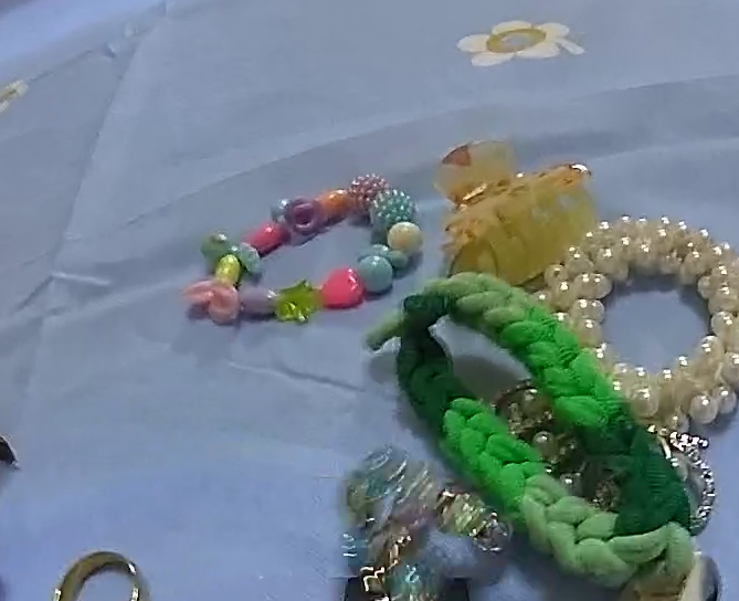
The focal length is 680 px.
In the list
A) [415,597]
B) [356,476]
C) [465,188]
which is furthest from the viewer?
[465,188]

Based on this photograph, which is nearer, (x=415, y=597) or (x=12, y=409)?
(x=415, y=597)

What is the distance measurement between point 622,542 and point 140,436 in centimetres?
11.9

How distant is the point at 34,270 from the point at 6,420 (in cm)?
7.2

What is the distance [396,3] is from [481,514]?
27.8 centimetres

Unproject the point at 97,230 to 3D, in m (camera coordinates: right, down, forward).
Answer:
(-0.101, -0.029, 0.239)

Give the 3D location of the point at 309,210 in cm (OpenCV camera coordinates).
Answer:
(-1.8, -2.8, 20.8)

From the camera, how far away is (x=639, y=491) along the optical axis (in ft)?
0.342

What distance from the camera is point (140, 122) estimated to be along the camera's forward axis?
0.295m

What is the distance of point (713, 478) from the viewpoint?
118mm

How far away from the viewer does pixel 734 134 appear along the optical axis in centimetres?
19.9

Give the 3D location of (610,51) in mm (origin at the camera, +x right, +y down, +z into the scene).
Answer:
(94, -104, 251)

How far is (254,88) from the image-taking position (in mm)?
287

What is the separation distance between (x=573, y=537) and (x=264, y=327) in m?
0.104

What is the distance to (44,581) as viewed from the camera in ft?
0.453

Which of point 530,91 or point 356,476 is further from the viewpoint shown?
point 530,91

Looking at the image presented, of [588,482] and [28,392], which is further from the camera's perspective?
[28,392]

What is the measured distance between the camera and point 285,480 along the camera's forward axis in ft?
0.473

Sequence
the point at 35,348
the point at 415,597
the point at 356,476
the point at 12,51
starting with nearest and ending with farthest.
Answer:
the point at 415,597 < the point at 356,476 < the point at 35,348 < the point at 12,51

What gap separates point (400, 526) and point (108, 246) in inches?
6.23

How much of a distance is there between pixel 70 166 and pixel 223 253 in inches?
5.17

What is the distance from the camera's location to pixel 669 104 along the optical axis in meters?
0.217

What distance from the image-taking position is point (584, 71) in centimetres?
24.2
